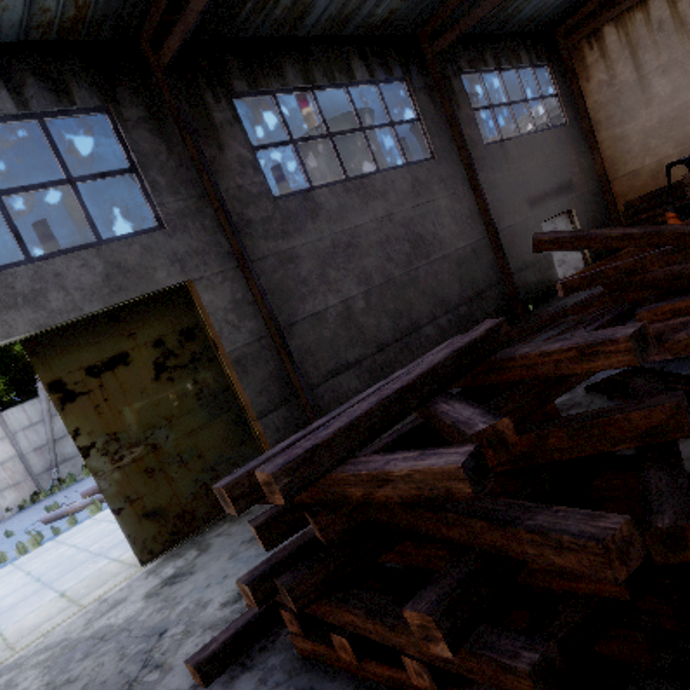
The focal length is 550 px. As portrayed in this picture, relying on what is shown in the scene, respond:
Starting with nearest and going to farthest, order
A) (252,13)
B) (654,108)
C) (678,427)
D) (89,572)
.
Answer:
1. (678,427)
2. (89,572)
3. (252,13)
4. (654,108)

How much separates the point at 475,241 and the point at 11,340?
11421 mm

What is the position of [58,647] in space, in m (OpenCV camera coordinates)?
(-3.69, 3.90, 6.69)

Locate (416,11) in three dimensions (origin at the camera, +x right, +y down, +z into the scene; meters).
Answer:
(1.70, -7.80, 14.22)

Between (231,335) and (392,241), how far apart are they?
5001 millimetres

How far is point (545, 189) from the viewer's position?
18.3 meters

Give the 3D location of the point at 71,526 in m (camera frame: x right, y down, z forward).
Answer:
(-7.14, 4.77, 13.97)

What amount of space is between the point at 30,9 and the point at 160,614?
847 cm

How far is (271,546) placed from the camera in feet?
13.5

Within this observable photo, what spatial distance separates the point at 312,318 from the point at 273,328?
1.11 m

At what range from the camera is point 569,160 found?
1974 centimetres

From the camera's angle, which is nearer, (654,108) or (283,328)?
(283,328)

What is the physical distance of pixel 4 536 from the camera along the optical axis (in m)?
16.6

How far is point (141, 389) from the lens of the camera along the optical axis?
8967mm

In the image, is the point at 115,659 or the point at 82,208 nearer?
the point at 115,659

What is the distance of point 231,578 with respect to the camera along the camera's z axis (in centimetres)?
664

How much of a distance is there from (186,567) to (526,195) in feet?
48.2

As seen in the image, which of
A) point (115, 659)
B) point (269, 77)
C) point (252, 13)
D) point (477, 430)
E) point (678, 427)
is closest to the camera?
point (477, 430)

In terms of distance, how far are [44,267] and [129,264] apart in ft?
4.12

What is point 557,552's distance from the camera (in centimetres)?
267

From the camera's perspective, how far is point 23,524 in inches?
683

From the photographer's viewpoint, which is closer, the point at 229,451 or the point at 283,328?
the point at 229,451

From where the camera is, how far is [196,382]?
9.61 metres
